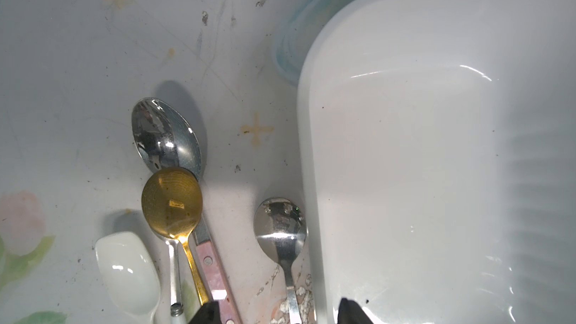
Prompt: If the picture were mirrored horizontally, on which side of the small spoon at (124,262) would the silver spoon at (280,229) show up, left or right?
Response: left

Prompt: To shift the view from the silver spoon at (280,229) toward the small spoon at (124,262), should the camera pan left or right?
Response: left

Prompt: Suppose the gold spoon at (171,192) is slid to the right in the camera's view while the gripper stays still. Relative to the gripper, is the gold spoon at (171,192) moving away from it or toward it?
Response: toward it

